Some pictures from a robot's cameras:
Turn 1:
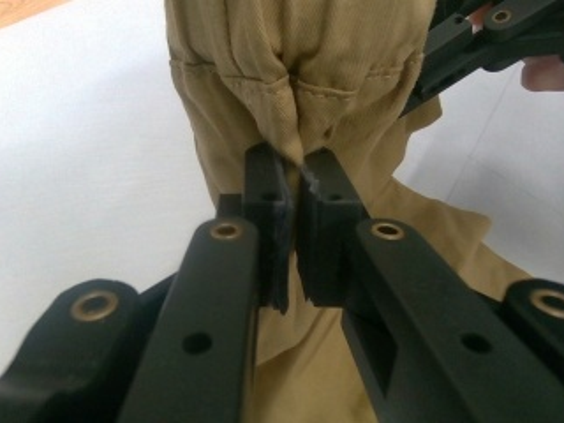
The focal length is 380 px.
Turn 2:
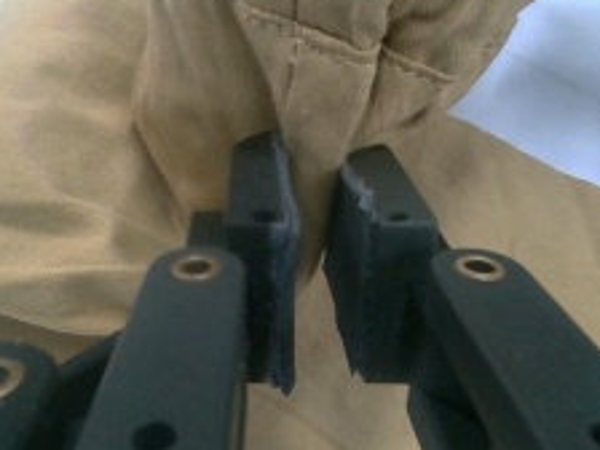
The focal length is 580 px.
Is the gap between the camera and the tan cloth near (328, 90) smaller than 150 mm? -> Yes.
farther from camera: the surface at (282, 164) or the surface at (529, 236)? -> The surface at (529, 236).
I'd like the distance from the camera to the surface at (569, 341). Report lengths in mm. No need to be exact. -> 63 mm.
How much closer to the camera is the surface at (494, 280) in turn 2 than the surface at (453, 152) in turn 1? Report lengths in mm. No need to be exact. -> 200 mm.
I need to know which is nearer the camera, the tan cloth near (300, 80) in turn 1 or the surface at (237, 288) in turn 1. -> The surface at (237, 288) in turn 1.
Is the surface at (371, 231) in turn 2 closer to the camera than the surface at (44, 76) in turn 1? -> Yes.
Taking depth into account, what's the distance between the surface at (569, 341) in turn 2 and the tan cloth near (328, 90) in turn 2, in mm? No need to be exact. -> 53 mm.
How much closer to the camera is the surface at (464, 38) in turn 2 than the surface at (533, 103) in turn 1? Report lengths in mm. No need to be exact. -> 234 mm.
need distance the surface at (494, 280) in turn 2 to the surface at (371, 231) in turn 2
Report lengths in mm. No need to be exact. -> 18 mm.
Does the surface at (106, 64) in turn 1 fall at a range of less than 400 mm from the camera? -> Yes.
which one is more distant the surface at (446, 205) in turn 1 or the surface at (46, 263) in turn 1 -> The surface at (446, 205) in turn 1.
